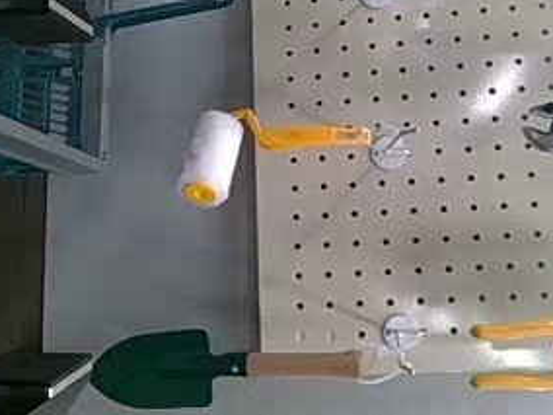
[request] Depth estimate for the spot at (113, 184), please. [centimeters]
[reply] 49.8 centimeters
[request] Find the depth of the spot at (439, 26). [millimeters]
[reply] 422 millimeters
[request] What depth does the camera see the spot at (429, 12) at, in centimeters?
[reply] 42.5 centimeters
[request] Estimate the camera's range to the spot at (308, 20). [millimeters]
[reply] 444 millimeters
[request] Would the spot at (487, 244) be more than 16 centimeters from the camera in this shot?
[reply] yes
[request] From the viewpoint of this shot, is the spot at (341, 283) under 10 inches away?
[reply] no
